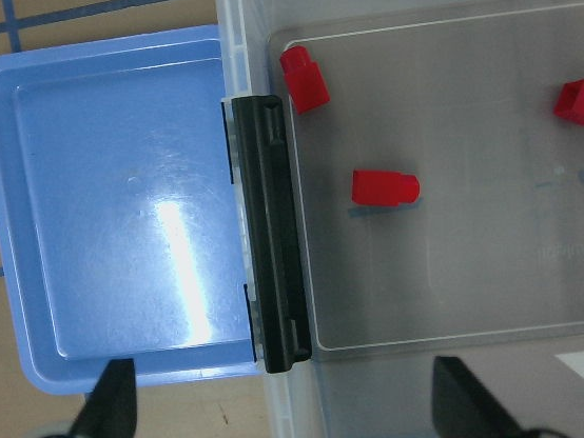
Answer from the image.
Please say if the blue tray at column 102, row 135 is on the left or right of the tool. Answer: Left.
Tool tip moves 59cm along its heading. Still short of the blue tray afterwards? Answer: No.
